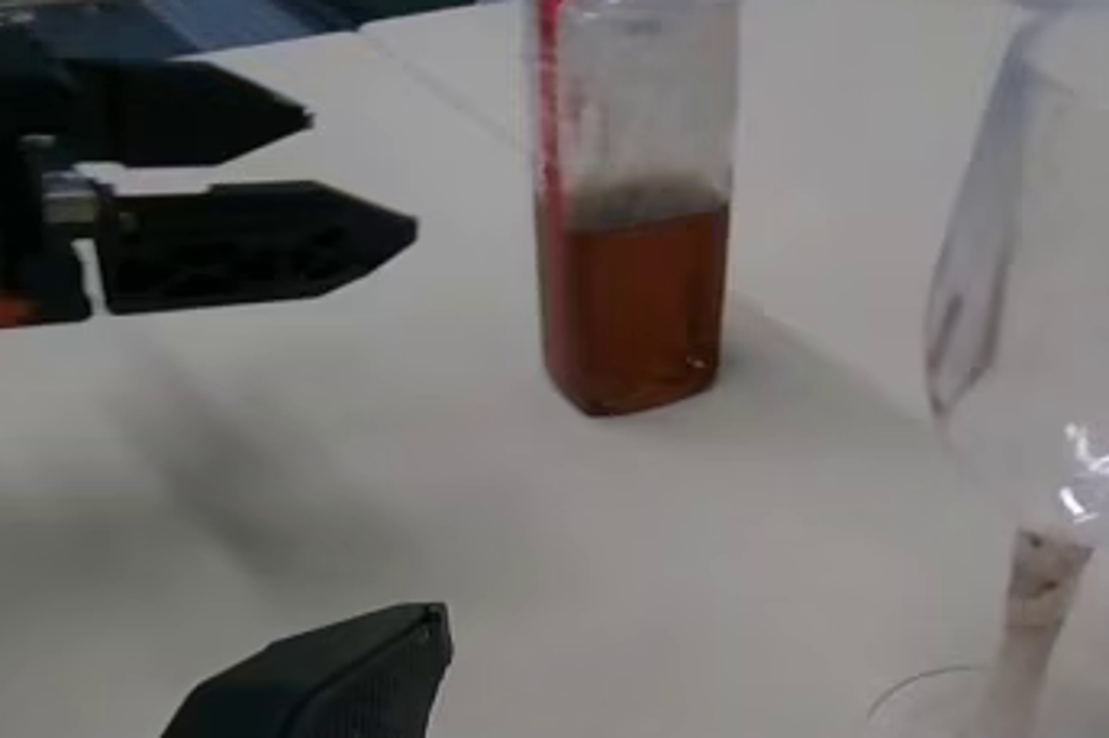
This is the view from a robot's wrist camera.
Q1. In the displayed image, does the drink located at (639, 249) lie down or up relative to the bottle located at (630, 24)?
A1. down

Q2. Does the drink located at (639, 249) measure more than 20mm in width?
A2. yes

